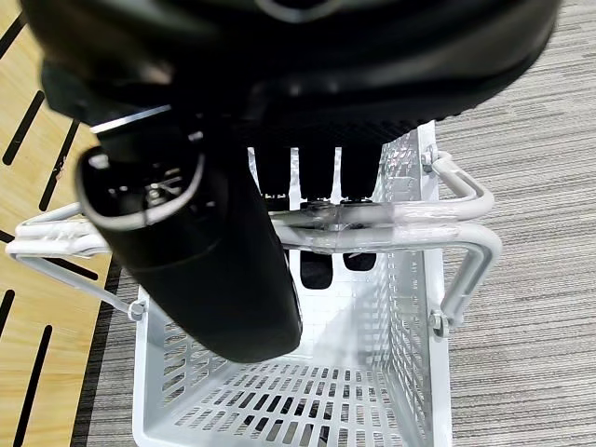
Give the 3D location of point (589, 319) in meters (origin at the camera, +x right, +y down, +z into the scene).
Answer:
(0.546, 0.163, 0.518)

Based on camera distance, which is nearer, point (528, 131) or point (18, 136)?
point (18, 136)

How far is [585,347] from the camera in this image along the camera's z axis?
0.500 metres

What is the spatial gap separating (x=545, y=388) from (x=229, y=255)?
67.6 centimetres

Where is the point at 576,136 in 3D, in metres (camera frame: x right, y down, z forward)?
(0.709, -0.242, 0.704)

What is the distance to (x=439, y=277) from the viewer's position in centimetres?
20.9

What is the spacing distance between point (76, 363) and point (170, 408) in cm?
42.3

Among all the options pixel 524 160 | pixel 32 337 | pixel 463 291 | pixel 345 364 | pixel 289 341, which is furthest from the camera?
pixel 524 160

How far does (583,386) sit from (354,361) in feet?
1.454

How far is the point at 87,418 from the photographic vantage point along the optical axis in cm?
57.8

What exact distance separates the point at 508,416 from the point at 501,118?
72.6 centimetres

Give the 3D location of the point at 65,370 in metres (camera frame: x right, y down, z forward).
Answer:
(-0.438, 0.262, 0.534)

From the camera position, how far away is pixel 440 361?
0.200 meters

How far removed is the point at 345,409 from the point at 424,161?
0.244m

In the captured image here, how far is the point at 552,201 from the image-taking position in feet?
2.094

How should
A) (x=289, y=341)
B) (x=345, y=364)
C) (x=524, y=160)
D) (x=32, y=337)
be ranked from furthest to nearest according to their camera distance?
(x=524, y=160) > (x=32, y=337) > (x=345, y=364) > (x=289, y=341)

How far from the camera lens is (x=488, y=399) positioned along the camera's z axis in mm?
497

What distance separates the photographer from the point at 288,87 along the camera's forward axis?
0.050m

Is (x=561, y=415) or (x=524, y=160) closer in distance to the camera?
(x=561, y=415)

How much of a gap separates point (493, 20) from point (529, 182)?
0.824 metres

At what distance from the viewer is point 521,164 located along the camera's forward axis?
0.699 meters

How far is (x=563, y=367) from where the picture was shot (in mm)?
495
